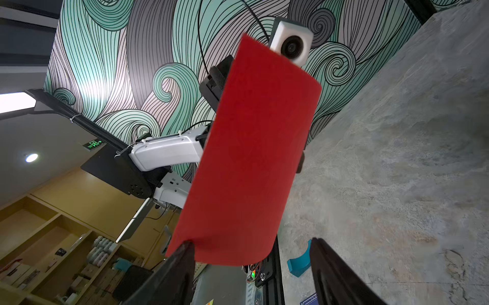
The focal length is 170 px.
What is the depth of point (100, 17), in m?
0.571
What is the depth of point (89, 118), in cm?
73.0
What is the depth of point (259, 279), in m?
0.449
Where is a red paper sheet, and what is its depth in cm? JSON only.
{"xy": [286, 94], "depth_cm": 9.0}
